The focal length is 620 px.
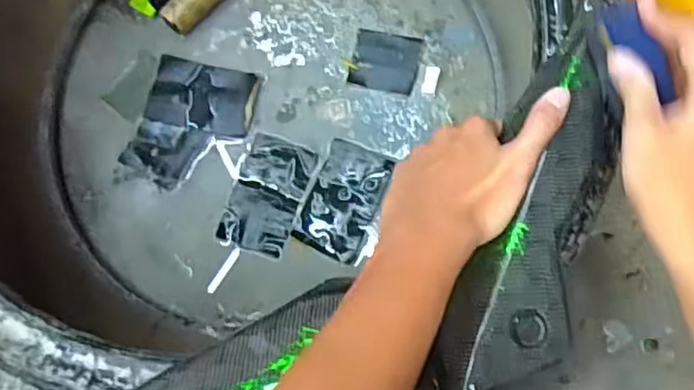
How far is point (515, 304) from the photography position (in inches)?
14.39

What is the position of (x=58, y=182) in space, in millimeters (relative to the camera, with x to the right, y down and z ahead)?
(-292, -15, 663)

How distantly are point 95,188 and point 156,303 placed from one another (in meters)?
0.137

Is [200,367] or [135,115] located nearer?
[200,367]

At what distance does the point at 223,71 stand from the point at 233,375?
1.244 feet

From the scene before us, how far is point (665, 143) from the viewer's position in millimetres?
332

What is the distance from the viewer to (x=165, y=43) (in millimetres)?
685

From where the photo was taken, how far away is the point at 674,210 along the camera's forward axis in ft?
1.079

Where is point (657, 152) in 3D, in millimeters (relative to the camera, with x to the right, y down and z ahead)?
(176, -24, 335)

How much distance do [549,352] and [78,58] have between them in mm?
569

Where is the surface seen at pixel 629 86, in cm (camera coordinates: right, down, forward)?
(17.3, -6.6, 35.9)

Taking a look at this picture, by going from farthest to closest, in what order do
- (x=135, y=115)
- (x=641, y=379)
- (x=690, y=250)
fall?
(x=135, y=115) → (x=641, y=379) → (x=690, y=250)

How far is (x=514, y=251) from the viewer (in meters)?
0.371

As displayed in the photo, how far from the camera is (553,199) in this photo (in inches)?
14.70

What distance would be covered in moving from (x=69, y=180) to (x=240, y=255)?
196mm

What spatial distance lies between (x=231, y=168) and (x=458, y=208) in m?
0.354

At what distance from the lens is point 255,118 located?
66.3 centimetres

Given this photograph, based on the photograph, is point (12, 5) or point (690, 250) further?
point (12, 5)

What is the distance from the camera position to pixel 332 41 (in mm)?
660

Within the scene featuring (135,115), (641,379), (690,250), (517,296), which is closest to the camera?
(690,250)

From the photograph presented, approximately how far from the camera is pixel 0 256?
64.3 cm

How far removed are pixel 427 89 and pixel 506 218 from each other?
0.994ft

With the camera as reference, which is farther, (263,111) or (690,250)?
(263,111)
